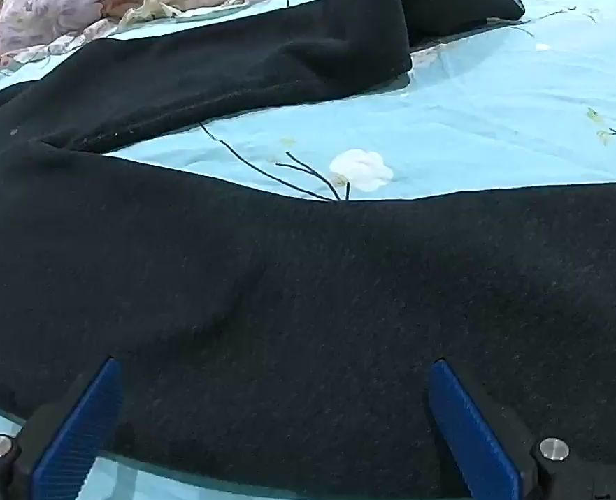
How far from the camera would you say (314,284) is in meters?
0.16

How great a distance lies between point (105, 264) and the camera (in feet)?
0.59

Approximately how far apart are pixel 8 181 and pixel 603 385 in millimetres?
323

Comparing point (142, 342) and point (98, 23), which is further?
point (98, 23)

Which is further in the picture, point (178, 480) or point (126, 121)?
point (126, 121)

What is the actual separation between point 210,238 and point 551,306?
0.446 ft

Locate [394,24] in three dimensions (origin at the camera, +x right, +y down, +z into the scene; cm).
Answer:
(5.7, -14.3, 24.5)

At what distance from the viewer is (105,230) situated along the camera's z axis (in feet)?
0.63

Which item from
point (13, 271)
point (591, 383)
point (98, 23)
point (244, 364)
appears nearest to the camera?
point (591, 383)

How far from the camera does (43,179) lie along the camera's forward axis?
22.2 centimetres

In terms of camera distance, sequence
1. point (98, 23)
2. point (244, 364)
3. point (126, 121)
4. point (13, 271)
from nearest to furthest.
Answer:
point (244, 364), point (13, 271), point (126, 121), point (98, 23)

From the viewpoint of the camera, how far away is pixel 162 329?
155 mm

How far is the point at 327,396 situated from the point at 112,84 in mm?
298

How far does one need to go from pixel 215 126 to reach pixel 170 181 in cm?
6.7

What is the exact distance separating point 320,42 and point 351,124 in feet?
0.23

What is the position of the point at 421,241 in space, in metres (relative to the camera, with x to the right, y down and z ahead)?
(0.043, -0.003, 0.160)

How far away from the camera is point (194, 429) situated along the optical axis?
0.421ft

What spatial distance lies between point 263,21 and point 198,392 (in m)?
0.29

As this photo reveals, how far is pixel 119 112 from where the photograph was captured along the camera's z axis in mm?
268

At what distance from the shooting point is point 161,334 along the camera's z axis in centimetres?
15.4

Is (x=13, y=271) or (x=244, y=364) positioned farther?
(x=13, y=271)

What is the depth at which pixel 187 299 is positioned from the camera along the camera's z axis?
0.534ft

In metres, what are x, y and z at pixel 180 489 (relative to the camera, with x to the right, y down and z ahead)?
(-0.039, 0.076, 0.116)
